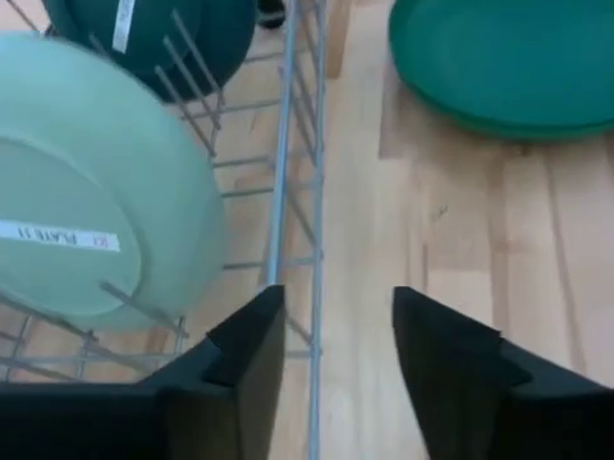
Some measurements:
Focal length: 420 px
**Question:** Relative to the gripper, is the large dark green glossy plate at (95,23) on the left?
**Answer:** yes

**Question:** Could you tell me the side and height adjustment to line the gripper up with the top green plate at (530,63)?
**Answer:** right by 8 in, up by 3 in

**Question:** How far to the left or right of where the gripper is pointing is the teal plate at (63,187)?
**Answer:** left by 5 in

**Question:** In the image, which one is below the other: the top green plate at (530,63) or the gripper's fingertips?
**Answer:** the gripper's fingertips

